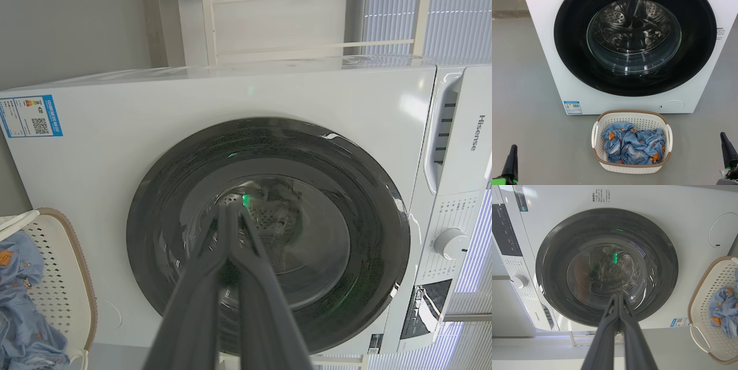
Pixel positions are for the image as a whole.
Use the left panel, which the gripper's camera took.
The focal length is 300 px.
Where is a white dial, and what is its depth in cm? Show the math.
Position in the image: (450, 244)
Endpoints: (443, 257), (461, 231)
Apparent span = √((461 − 443)² + (257 − 231)²) = 32 px
Actual span ≈ 5.0 cm
Distance from the camera = focal length × actual span / apparent span = 300 × 5.0 / 32 = 46.9 cm
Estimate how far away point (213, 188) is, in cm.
47.4
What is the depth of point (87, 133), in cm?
44.9
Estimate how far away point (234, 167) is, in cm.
44.6
